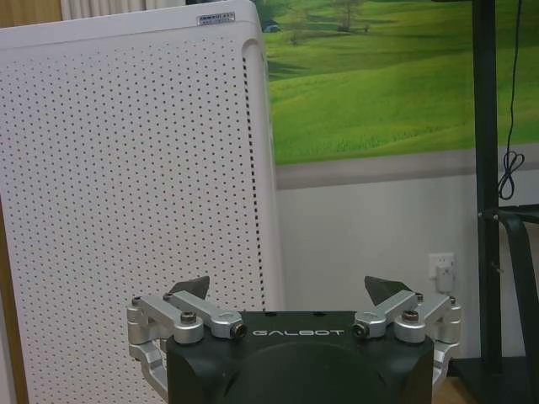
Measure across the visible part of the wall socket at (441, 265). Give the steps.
Real size: about 8.0 cm
Edges: (429, 265), (454, 265)
Size in pixels = 454 - 429 = 25 px
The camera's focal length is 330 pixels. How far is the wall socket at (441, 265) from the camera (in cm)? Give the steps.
Depth = focal length * real size / size in pixels = 330 * 8.0 / 25 = 105.6 cm
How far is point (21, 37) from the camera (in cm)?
62.7
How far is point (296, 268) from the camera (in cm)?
116.0
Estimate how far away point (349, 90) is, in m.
1.084
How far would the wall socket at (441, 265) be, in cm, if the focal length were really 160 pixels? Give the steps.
Depth = focal length * real size / size in pixels = 160 * 8.0 / 25 = 51.2 cm
